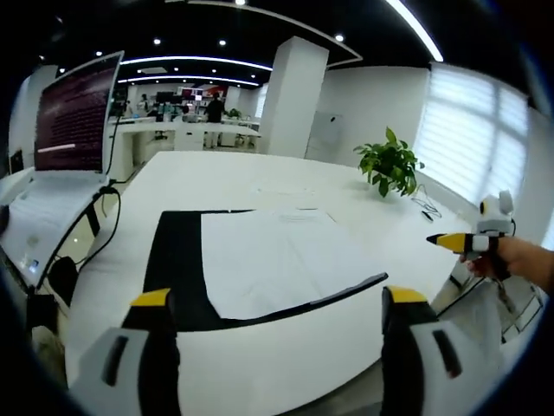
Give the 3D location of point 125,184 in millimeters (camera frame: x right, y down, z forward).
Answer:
(-2196, -334, 1911)

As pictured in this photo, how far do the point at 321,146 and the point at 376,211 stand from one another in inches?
128.19

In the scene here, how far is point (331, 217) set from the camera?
1.857 feet

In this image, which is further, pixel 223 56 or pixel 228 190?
pixel 223 56

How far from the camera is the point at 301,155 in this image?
3.19 m

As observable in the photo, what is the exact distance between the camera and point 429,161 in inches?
68.03

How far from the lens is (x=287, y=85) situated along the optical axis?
94.25 inches

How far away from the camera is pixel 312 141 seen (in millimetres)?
3811

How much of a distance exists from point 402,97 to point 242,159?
2672 mm

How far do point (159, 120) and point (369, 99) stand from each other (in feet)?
17.56

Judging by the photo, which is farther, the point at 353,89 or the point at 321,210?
the point at 353,89

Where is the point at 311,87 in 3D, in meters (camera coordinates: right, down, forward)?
(0.535, -2.007, 2.531)

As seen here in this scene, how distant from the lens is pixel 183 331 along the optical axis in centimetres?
18.0

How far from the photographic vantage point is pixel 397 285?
325 millimetres

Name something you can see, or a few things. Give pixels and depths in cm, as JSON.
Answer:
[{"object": "leafy green plant", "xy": [389, 165], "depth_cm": 78.6}]

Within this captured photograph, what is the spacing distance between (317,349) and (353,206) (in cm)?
58.6

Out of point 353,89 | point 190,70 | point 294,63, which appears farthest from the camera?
point 190,70

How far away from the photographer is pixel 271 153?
2894mm
